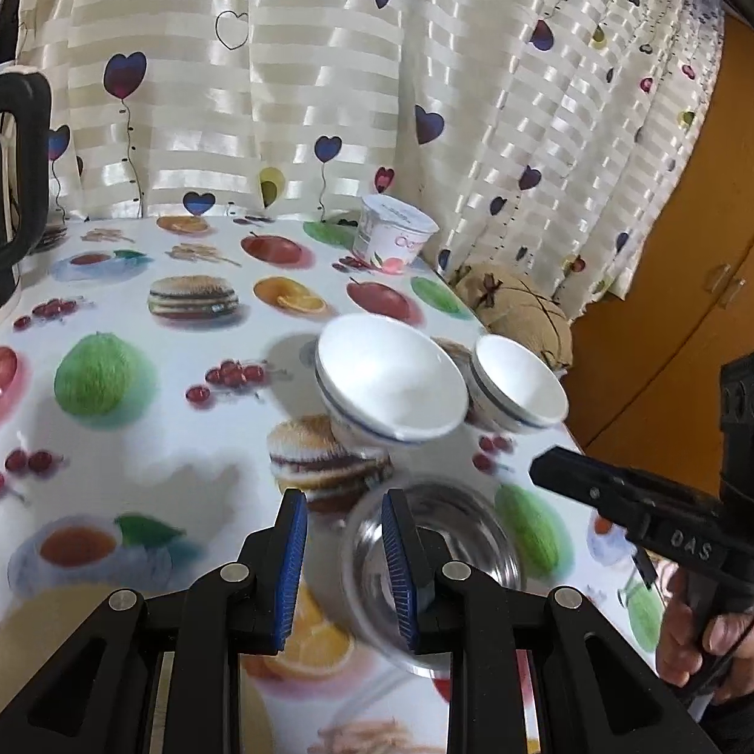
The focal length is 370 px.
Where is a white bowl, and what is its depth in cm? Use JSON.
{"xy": [385, 373], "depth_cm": 28.5}
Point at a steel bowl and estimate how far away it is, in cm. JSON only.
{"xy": [459, 523], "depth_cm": 23.2}
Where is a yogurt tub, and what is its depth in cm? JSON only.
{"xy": [395, 231], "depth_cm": 44.9}
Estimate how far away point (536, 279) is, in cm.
88.5
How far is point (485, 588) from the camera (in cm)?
7.1
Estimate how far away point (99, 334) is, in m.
0.275
